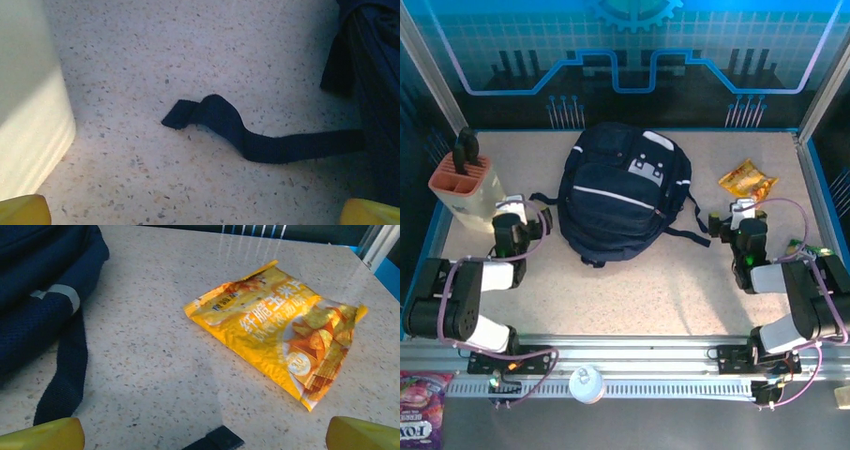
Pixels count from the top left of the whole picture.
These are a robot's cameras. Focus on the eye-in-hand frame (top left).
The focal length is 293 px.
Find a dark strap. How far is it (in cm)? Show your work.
Pixel: (250, 141)
Edge pixels: (170, 112), (339, 154)
Apparent size = sqrt((339 - 170)**2 + (154 - 112)**2) = 174 px
True size ~ 12.6 cm
Distance = focal length * true size / apparent size = 293 * 12.6 / 174 = 21.2 cm
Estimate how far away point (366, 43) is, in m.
0.18
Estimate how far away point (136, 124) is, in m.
0.21
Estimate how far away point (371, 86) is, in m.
0.17
